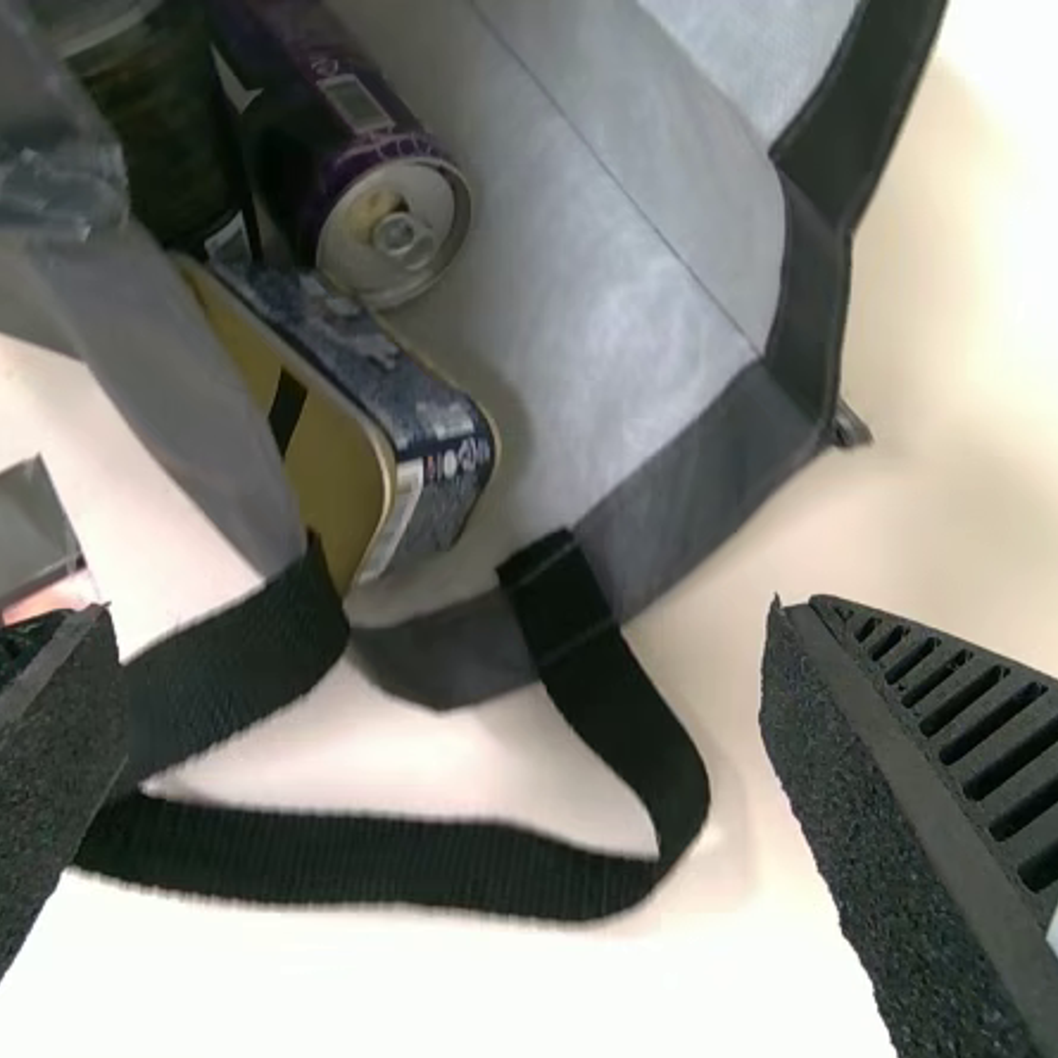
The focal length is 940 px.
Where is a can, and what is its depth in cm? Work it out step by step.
Position in the image: (362, 191)
Opposite edges: (260, 192), (388, 86)
Apparent span = √((388 − 260)² + (192 − 86)²) = 166 px
Real span ≈ 4.9 cm
Distance from the camera = focal length × real span ÷ apparent span = 940 × 4.9 ÷ 166 = 27.7 cm
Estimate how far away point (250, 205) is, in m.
0.262
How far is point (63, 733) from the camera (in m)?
0.099
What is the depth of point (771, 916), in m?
0.232
